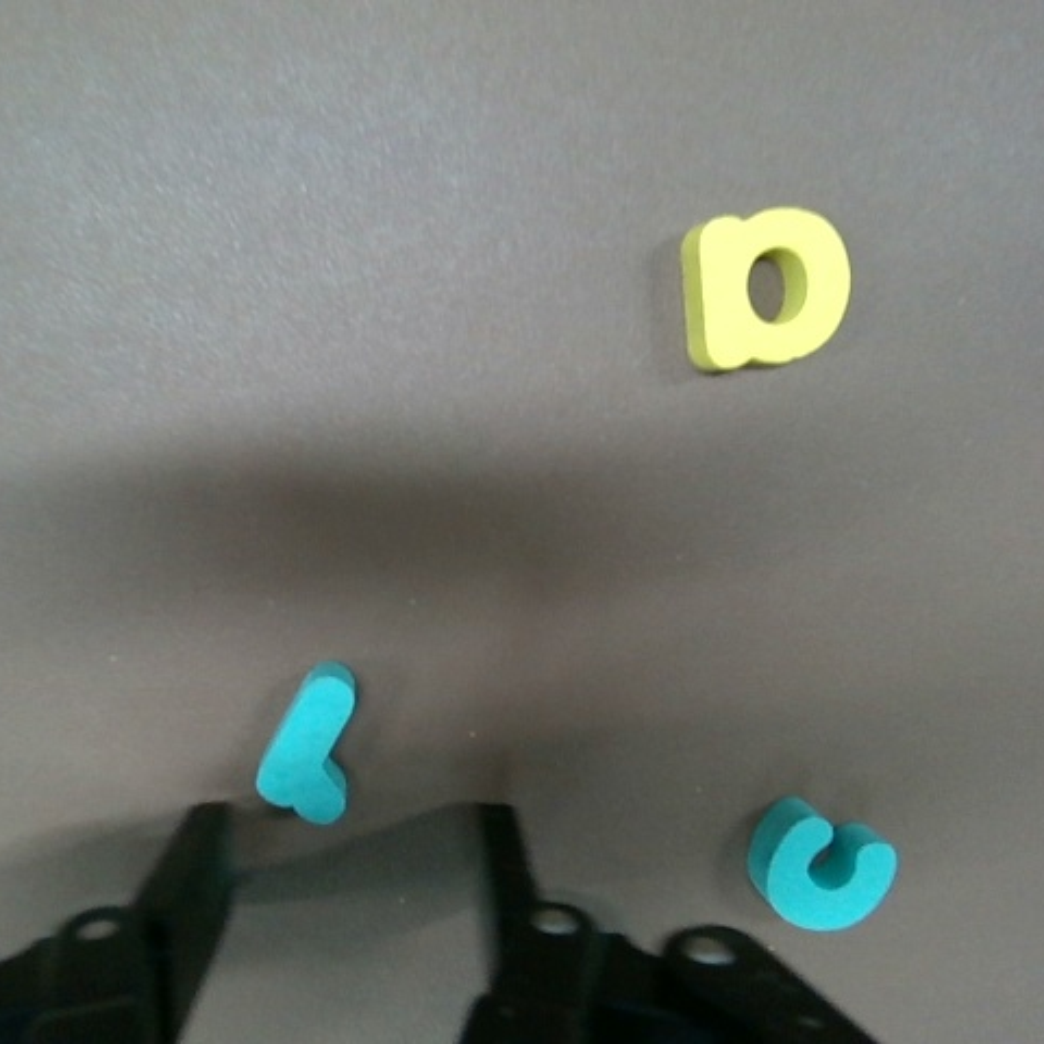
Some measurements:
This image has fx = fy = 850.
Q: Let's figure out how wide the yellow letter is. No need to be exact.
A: 3 centimetres.
